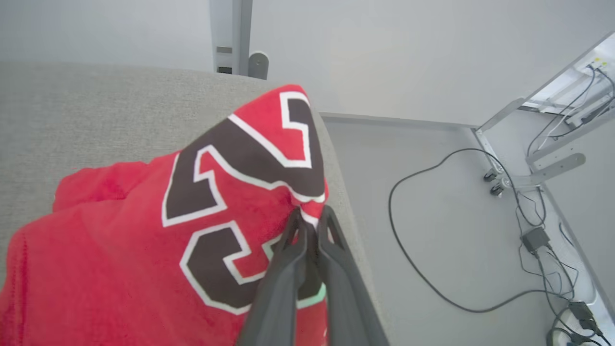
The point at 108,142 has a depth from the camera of 24.1 centimetres.
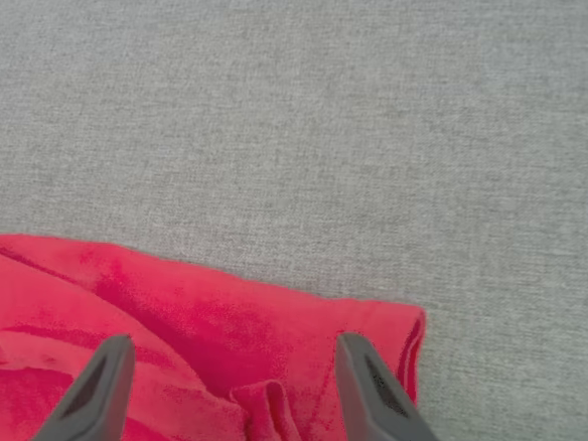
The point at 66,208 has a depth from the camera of 20.3 centimetres.
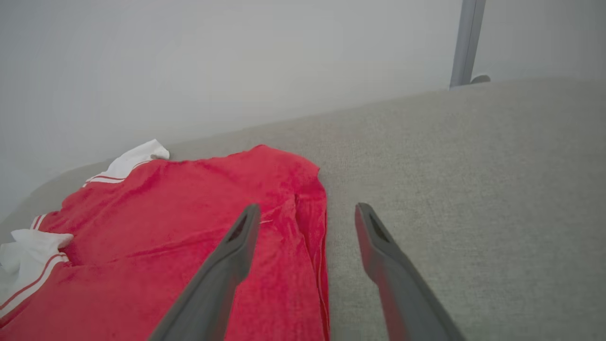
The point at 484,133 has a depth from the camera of 25.1 centimetres.
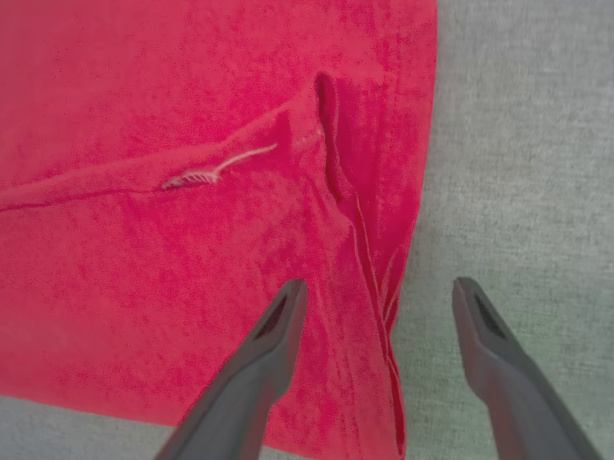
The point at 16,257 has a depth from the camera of 16.6 centimetres.
